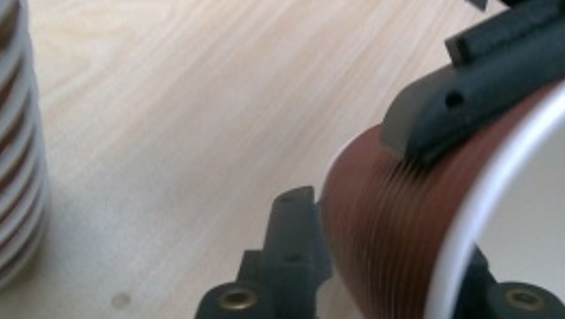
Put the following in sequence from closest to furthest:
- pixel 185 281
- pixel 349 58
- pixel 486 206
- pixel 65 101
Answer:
pixel 486 206 → pixel 185 281 → pixel 65 101 → pixel 349 58

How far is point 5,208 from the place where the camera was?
0.13 meters

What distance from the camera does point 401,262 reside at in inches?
2.88

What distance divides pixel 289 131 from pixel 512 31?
0.549ft

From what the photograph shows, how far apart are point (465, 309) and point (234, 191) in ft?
0.49

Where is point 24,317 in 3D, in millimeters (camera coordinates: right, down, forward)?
(-86, 53, 155)

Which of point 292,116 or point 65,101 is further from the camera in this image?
point 292,116

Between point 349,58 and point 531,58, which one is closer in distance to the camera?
point 531,58

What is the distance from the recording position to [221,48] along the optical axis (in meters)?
0.26

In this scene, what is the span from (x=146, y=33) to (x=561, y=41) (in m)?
0.21

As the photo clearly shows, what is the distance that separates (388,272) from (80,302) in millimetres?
127

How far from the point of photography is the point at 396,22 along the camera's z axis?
1.098ft

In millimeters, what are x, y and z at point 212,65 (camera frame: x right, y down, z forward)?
(-35, -48, 248)

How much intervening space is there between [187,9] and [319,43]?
80 mm

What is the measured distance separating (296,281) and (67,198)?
13.6 cm

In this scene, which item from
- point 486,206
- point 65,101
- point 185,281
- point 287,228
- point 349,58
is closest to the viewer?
point 486,206

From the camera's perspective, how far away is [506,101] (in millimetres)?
78

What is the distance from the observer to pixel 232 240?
19.6 centimetres

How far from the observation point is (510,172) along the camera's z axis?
59mm

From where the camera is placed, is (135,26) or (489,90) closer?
(489,90)

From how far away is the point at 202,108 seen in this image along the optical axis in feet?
0.76

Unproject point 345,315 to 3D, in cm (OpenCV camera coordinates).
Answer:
(2.7, 6.7, 19.4)

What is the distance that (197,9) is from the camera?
0.877 ft
